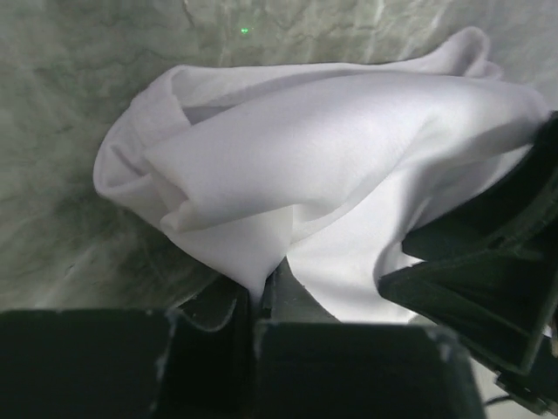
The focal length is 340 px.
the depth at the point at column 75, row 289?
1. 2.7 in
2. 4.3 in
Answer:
2
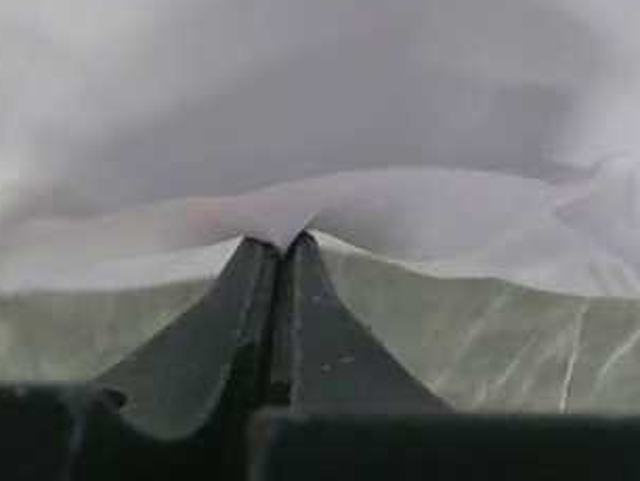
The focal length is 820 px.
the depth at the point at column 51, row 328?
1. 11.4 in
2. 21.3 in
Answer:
1
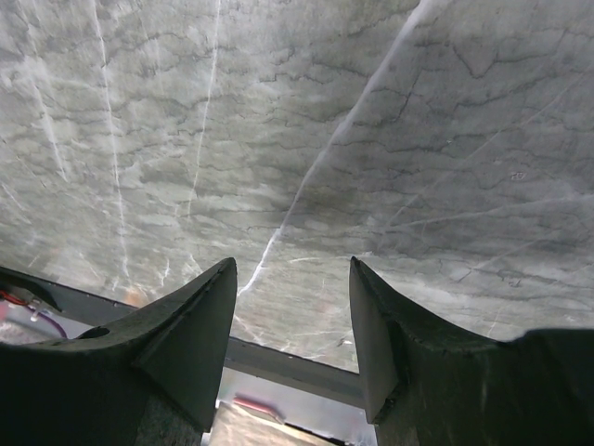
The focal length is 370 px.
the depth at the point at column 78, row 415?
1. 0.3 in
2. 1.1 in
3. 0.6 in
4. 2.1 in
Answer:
4
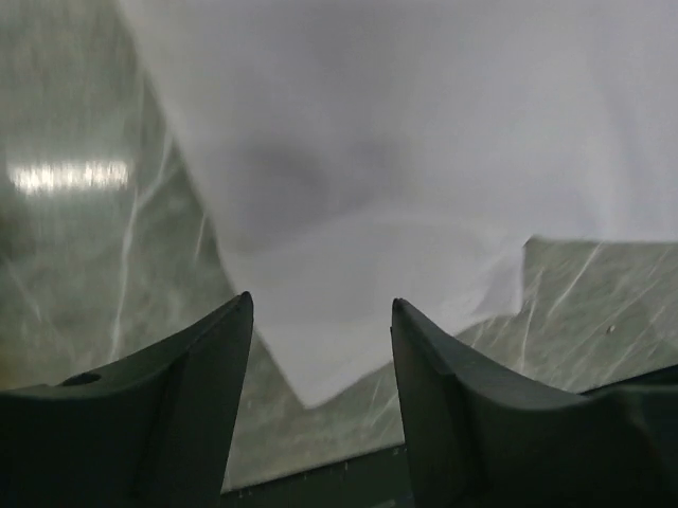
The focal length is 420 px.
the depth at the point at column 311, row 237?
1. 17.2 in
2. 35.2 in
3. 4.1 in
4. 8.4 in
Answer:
4
